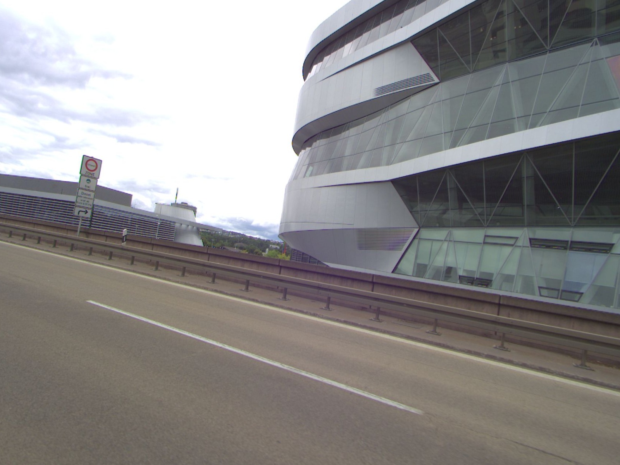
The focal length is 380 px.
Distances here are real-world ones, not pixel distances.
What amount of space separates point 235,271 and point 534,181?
27996 millimetres

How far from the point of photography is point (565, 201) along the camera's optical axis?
29581mm

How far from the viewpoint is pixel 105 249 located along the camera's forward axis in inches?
548

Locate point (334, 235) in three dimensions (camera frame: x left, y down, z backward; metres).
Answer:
(-2.88, 0.35, -45.17)

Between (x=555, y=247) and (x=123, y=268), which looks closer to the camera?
(x=123, y=268)

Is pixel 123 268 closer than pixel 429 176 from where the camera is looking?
Yes

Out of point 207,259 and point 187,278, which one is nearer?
point 187,278

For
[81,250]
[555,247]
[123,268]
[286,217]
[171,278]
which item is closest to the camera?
[171,278]

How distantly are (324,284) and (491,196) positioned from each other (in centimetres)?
2664

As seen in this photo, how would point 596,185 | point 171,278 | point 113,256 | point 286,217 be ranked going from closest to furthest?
point 171,278
point 113,256
point 596,185
point 286,217

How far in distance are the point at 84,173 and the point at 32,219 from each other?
5.26 m

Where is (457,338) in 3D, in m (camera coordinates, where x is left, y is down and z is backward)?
(-3.20, 2.23, -8.46)

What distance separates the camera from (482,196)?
33.4 meters

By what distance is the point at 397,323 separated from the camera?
922cm

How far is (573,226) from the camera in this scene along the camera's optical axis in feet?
97.1

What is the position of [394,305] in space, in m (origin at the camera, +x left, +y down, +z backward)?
(-1.92, 1.60, -8.79)

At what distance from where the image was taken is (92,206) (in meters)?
16.7

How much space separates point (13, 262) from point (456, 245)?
3270 cm

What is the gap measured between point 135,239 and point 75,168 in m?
4.44

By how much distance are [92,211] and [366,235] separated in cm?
2975

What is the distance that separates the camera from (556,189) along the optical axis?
29.7 m

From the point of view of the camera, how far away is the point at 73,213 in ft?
53.0

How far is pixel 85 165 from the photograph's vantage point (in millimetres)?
16314
